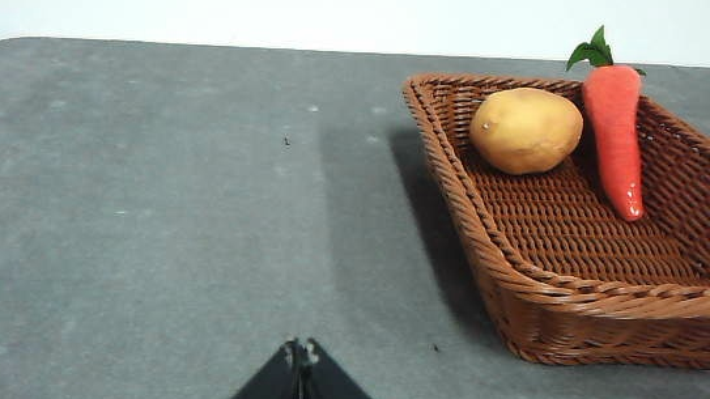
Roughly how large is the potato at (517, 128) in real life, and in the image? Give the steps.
Actual size ≈ 7.6 cm
Endpoints: (475, 114), (574, 147)
Size in pixels = √((574 - 475)² + (147 - 114)²) = 104 px
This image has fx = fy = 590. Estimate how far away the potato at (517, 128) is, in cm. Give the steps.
Depth = focal length · actual size / size in pixels = 590 · 7.6 / 104 = 43.1 cm
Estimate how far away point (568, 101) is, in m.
0.432
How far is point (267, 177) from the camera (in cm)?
44.3
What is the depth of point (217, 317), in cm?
31.0
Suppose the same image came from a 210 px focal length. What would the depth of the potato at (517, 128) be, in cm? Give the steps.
Depth = focal length · actual size / size in pixels = 210 · 7.6 / 104 = 15.3 cm
